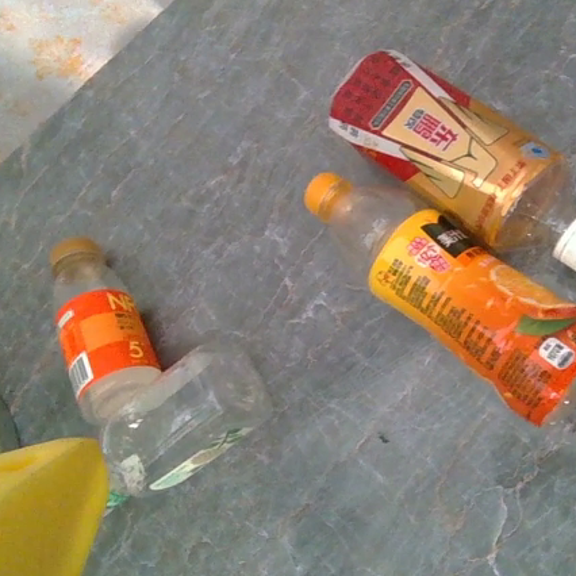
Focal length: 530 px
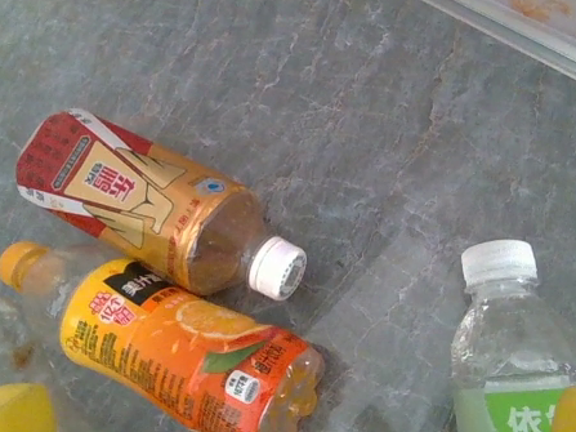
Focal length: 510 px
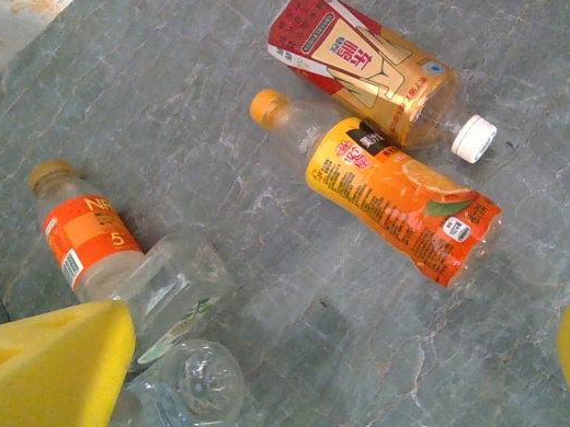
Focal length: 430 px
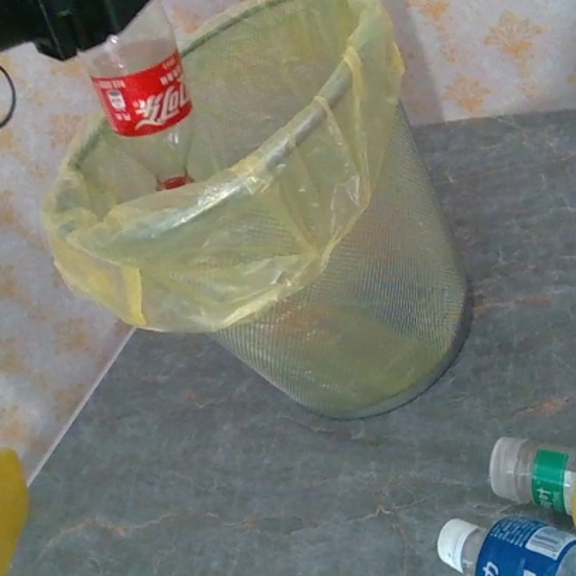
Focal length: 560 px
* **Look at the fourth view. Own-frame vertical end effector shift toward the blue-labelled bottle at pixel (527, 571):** Down.
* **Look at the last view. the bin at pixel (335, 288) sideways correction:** Right 0.024 meters.
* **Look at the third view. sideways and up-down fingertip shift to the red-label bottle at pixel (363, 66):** Right 0.013 meters, then up 0.002 meters.
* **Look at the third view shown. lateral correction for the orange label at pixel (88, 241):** Left.
